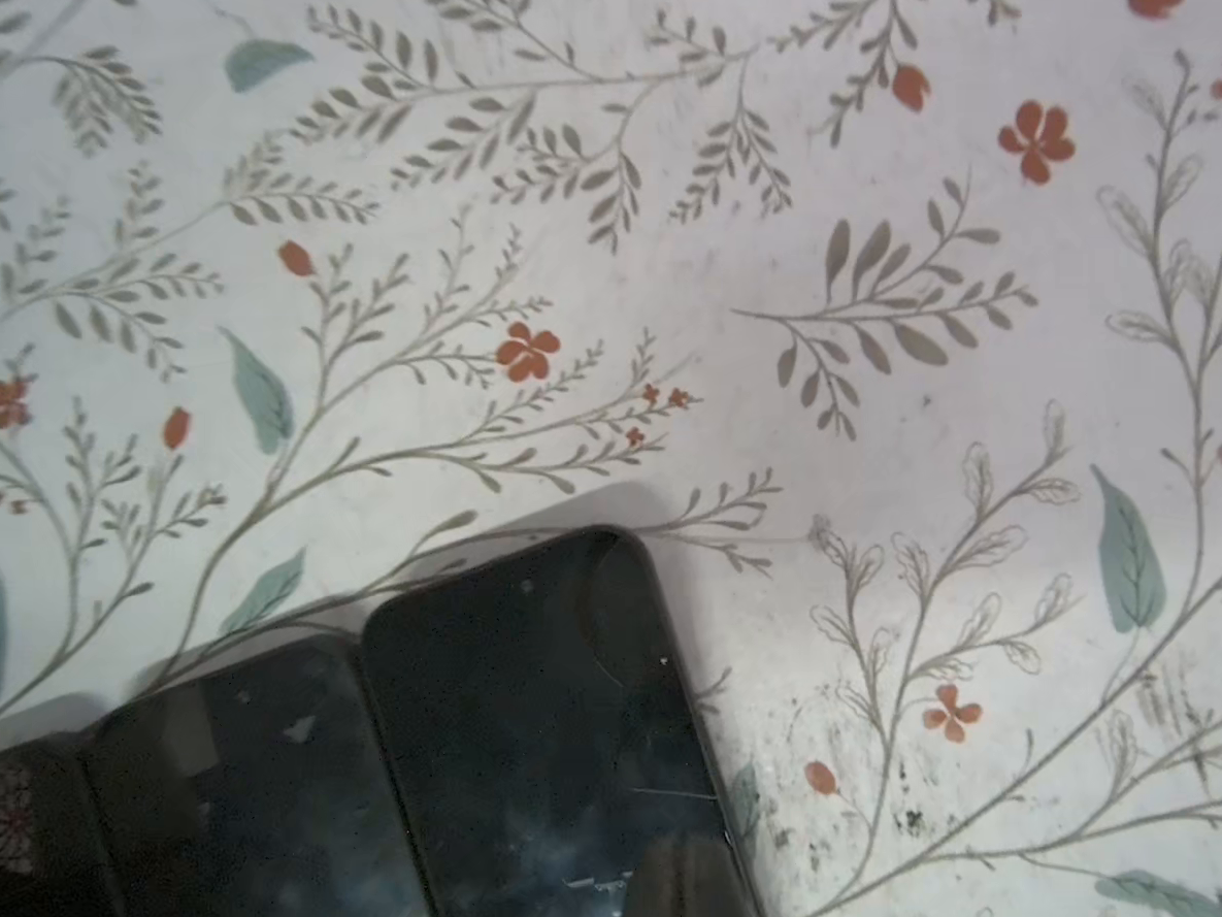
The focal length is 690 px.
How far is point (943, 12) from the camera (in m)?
0.162
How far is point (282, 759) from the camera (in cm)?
16.1
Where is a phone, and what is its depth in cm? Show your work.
Location: (523, 683)
Opposite edges: (421, 868), (712, 780)
Span in pixels = √((712 − 421)² + (868 − 780)²) = 304 px
Physical span ≈ 7.0 cm
Distance = focal length × physical span / span in pixels = 690 × 7.0 / 304 = 15.9 cm
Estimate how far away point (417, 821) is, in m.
0.158
